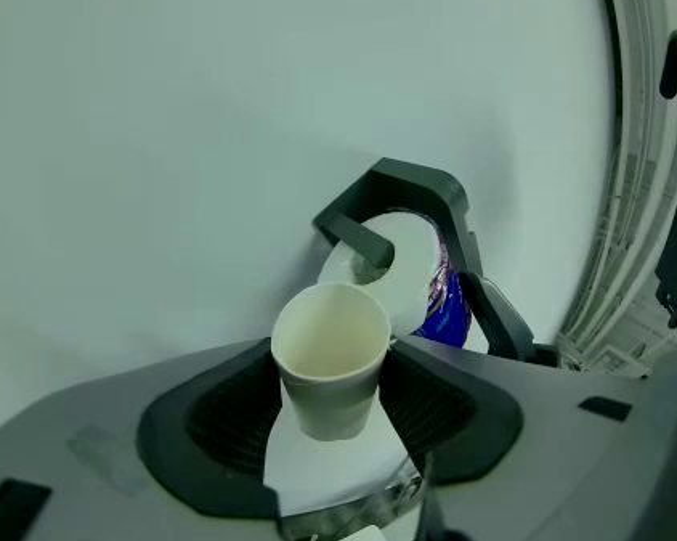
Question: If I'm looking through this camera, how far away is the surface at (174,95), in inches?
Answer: 4.7 in

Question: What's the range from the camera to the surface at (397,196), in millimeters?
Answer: 217 mm

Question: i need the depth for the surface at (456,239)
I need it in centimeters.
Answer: 19.1 cm

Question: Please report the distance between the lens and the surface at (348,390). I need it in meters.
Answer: 0.085 m

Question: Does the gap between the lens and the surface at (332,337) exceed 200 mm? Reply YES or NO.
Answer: NO

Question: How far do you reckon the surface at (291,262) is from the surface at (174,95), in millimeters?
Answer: 176 mm

